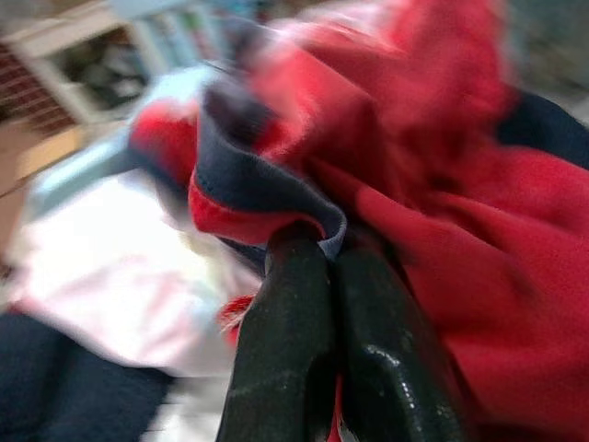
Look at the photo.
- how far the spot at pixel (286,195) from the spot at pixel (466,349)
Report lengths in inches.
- About 1.9 inches apart.
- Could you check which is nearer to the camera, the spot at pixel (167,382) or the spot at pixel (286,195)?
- The spot at pixel (286,195) is closest.
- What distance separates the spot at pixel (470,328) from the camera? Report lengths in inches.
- Depth: 3.1 inches.
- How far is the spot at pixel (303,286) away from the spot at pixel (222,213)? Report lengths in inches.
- Around 1.1 inches, point to point.
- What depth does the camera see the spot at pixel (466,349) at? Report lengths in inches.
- I'd say 3.0 inches.
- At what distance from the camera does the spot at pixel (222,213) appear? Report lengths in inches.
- Somewhere near 3.3 inches.
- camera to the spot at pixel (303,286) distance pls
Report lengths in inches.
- Maybe 2.6 inches.
